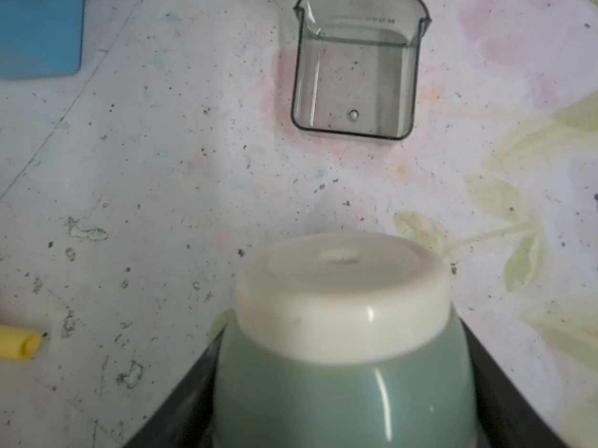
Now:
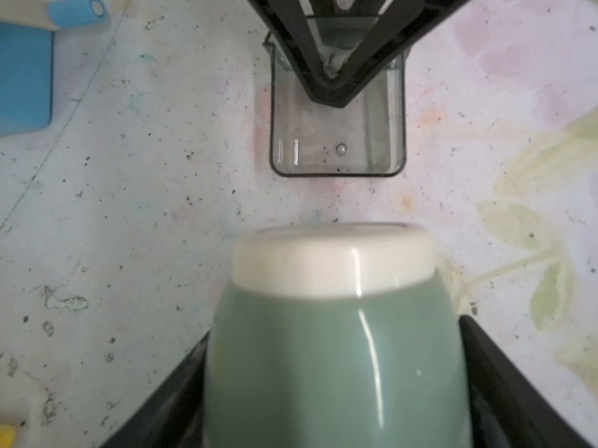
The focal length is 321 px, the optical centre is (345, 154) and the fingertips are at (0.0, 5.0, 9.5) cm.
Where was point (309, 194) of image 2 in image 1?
[313, 155]
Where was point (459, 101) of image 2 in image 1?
[457, 82]
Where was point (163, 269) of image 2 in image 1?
[176, 211]
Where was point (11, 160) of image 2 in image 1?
[42, 101]
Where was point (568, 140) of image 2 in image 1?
[553, 126]
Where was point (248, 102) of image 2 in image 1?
[263, 66]
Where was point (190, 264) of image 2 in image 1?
[202, 208]
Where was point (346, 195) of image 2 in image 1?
[347, 159]
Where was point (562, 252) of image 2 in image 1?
[538, 226]
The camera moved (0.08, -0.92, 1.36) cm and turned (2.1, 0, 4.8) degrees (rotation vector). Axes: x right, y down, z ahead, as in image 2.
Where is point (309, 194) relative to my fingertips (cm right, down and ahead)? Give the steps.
Same point in image 1: (313, 155)
Lens distortion: small, but non-square pixels can throw off triangulation
Depth by eye ≈ 14.2 cm
Right of the camera ≈ -1.6 cm
Down from the camera ≈ 1.6 cm
Offset = (right, down, depth) - fingertips = (-1.6, 1.6, 14.2) - (0.0, 5.0, 9.5) = (-1.6, -3.4, 4.7) cm
Would the fingertips close on that exact spot? no
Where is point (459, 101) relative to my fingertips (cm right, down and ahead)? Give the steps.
Same point in image 1: (457, 82)
Lens distortion: small, but non-square pixels can throw off triangulation
Depth by eye ≈ 14.5 cm
Right of the camera = (x - centre x) · depth / focal length = (459 - 345) · 14.5 / 321 = 5.1 cm
Down from the camera = (y - centre y) · depth / focal length = (101 - 154) · 14.5 / 321 = -2.4 cm
Offset = (right, down, depth) - fingertips = (5.1, -2.4, 14.5) - (0.0, 5.0, 9.5) = (5.1, -7.4, 5.0) cm
Would the fingertips close on that exact spot? no
